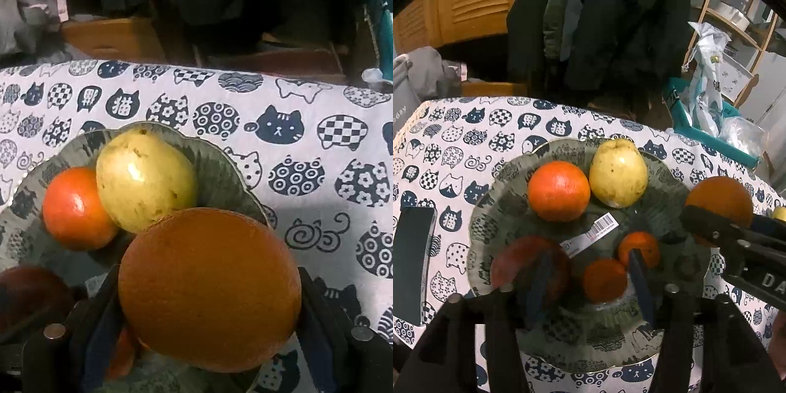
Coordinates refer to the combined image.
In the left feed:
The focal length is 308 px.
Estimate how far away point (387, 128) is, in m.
0.202
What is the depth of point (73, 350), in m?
0.068
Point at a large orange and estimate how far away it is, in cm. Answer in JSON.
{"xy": [207, 289], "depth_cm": 8.3}
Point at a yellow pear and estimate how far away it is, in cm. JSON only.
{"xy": [146, 179], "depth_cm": 17.4}
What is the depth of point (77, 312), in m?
0.085
